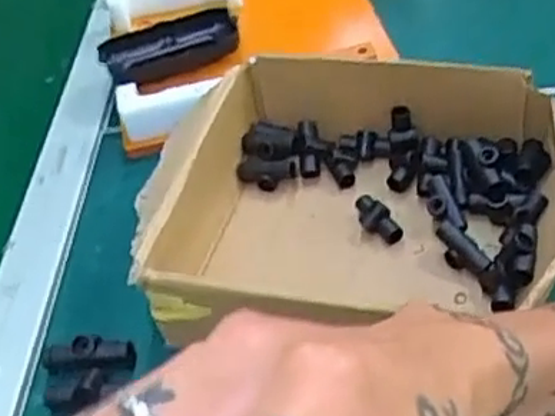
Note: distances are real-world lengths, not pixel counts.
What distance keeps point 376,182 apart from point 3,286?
0.254 m

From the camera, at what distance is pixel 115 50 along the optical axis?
0.679m

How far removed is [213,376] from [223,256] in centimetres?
35.2

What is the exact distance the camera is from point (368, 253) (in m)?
0.534

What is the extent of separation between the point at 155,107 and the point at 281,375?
45.3 cm

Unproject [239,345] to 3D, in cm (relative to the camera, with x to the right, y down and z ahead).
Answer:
(-0.8, 3.2, 19.2)

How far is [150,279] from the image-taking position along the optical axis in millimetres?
455

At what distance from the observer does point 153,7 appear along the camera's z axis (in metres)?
0.765

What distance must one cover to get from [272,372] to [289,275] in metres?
0.341

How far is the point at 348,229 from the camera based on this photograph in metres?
0.550

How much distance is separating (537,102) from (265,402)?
0.418 m

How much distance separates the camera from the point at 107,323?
50.4 cm

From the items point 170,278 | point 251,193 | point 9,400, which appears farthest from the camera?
point 251,193

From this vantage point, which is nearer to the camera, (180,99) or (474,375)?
(474,375)

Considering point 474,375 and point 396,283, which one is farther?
point 396,283

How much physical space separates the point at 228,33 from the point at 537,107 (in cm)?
27.4

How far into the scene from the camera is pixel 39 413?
48.1 centimetres

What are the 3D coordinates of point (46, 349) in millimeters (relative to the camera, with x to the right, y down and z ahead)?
(-133, 82, 500)

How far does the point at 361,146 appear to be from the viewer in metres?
0.584

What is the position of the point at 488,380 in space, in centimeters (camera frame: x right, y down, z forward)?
(6.2, 5.1, 24.0)

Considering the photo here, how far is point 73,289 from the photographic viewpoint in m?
0.529

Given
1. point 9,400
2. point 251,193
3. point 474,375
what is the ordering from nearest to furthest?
point 474,375, point 9,400, point 251,193

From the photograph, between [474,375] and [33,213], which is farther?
[33,213]
